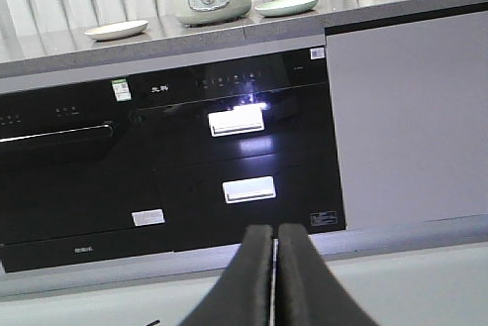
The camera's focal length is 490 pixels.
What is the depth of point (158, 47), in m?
1.400
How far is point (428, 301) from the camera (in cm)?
141.5
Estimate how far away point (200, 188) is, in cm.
158.4
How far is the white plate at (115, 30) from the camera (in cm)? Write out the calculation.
Actual span: about 17.2 cm
Endpoints: (89, 36), (146, 25)
Span in pixels = sqrt((146 - 89)^2 + (36 - 25)^2) = 58 px
Distance from the camera = focal length * actual span / span in pixels = 490 * 17.2 / 58 = 145.3 cm
